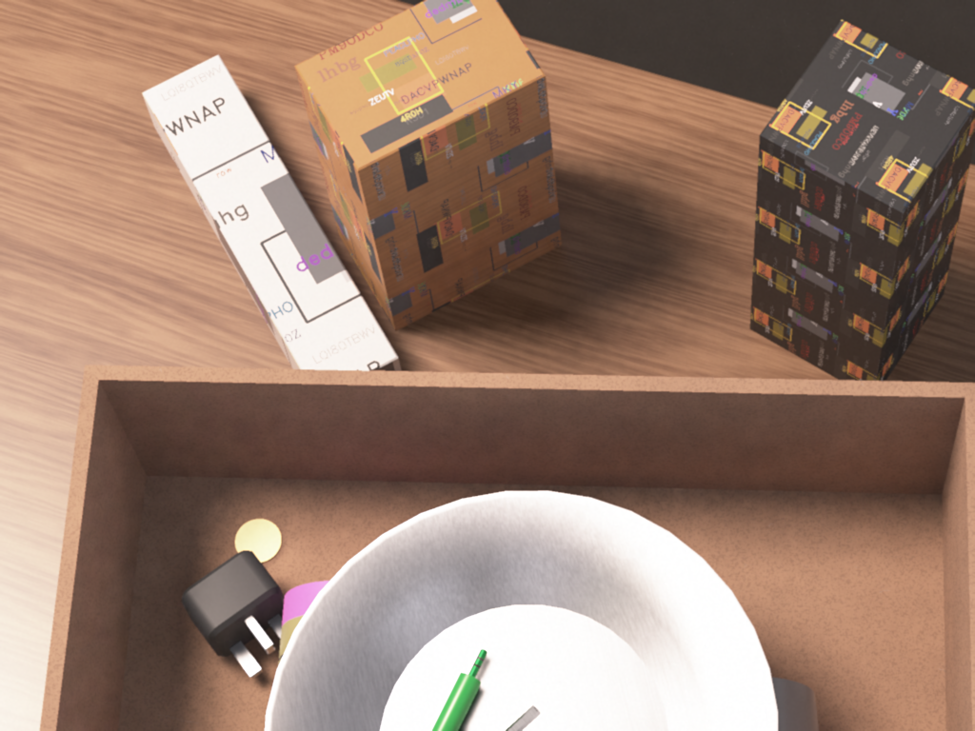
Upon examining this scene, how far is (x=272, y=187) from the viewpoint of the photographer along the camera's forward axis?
4.365 ft

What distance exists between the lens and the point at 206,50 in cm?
140.9

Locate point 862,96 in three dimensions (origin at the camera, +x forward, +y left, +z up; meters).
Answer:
(1.144, -0.161, 0.115)

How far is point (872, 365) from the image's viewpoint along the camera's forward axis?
1267mm

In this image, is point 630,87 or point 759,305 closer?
point 759,305

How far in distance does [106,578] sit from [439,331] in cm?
21.8

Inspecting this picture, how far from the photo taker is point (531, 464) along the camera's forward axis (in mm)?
1269

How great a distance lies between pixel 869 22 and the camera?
1.614 meters

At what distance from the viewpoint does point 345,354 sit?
1290 millimetres

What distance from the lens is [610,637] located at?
117.3 cm

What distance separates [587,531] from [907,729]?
0.603 ft

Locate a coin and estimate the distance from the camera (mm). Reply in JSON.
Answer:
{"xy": [259, 539], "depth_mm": 1288}

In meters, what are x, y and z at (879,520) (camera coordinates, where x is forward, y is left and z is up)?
(1.273, -0.187, -0.074)

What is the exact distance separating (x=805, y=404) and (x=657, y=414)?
0.068 meters

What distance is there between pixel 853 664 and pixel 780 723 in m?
0.089

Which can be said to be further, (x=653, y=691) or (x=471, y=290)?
(x=471, y=290)

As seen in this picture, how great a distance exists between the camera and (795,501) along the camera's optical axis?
4.199 feet
